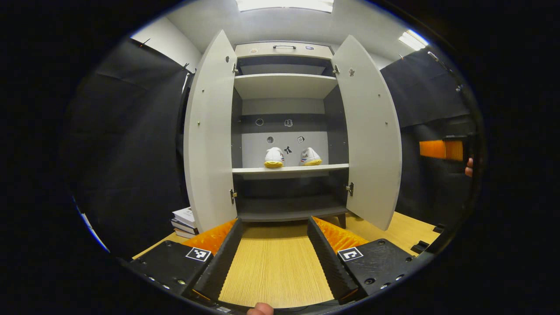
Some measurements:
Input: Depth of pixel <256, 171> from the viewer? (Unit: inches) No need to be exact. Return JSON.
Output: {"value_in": 18}
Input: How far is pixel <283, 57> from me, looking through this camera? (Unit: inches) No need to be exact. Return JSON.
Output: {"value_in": 19}
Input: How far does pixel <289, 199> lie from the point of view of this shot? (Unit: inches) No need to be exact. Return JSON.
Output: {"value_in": 29}
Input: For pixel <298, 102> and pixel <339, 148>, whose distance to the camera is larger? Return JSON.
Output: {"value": "pixel <298, 102>"}
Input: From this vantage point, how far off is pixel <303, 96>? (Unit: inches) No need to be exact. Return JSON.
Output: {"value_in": 26}
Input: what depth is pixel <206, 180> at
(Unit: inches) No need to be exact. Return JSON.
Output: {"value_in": 12}
